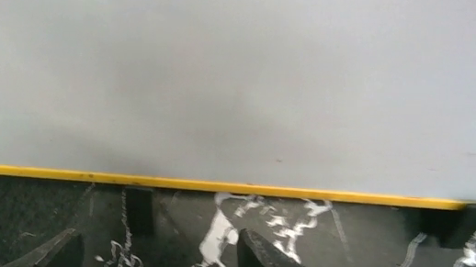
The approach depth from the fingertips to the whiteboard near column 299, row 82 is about 4.1 cm.
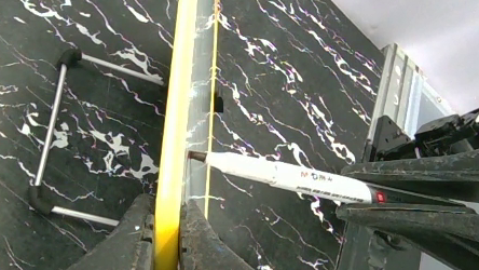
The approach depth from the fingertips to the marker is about 2.5 cm.
